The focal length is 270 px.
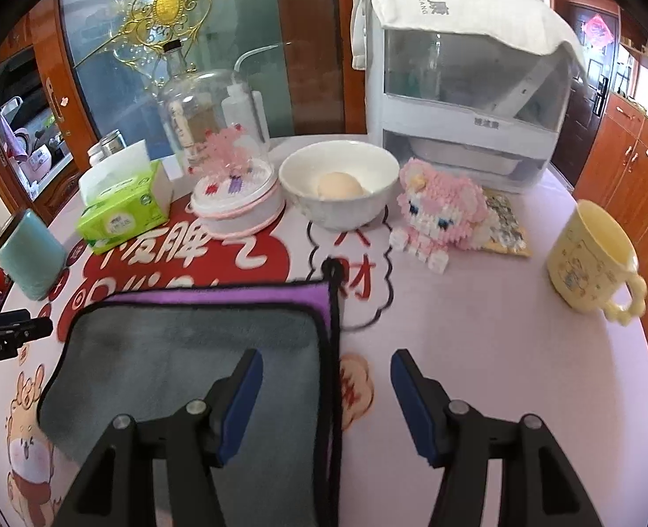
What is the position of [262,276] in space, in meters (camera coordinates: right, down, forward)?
(-0.058, 0.012, 0.247)

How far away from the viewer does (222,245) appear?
279 mm

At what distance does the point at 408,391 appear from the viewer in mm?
87

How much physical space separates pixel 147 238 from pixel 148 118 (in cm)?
34.8

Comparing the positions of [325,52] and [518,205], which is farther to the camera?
[325,52]

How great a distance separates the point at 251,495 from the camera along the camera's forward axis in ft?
0.375

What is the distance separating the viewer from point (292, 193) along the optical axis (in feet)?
0.744

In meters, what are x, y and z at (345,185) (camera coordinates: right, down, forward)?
(0.020, -0.076, 0.253)

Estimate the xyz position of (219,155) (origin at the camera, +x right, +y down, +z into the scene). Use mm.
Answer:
(-105, -110, 243)

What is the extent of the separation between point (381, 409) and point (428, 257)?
14.3cm

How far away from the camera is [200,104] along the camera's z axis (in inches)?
7.49

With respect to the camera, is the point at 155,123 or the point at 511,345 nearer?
the point at 511,345

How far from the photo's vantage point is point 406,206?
0.230 meters

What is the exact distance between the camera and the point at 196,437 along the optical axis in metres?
0.057

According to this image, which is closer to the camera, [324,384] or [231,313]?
[324,384]

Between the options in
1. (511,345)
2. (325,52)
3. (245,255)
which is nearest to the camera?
(511,345)

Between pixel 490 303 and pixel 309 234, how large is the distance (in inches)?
7.55

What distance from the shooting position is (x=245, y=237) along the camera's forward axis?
284mm

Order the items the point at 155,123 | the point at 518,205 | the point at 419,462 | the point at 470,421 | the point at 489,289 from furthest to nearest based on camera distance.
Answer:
the point at 155,123
the point at 518,205
the point at 489,289
the point at 419,462
the point at 470,421

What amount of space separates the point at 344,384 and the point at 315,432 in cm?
4.5

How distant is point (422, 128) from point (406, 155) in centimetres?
4.3

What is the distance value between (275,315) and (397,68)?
0.270 meters

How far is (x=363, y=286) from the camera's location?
9.12 inches
